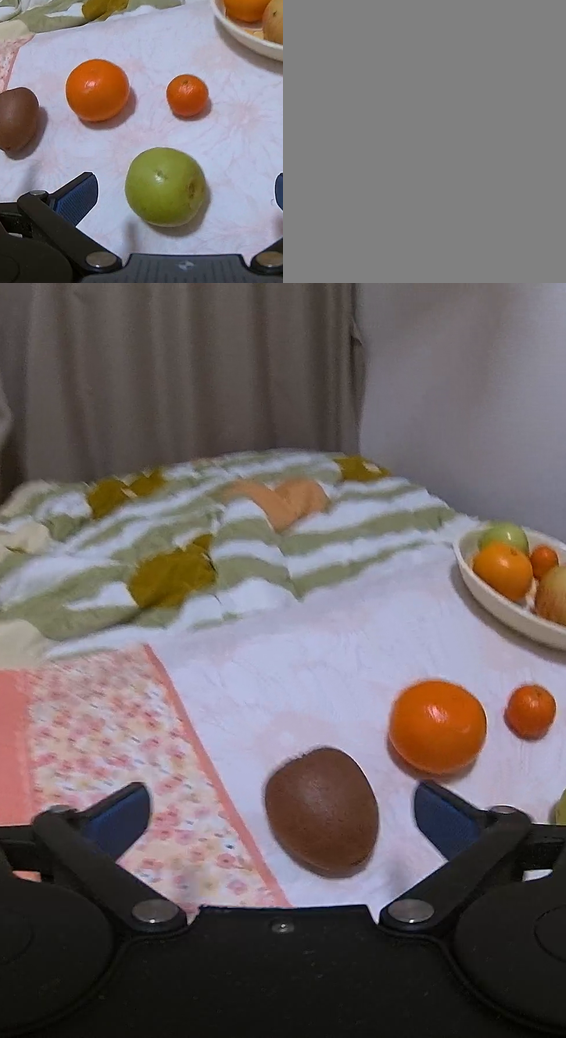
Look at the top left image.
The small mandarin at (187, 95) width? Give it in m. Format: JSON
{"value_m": 0.035}
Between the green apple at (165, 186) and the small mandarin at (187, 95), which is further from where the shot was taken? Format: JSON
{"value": "small mandarin"}
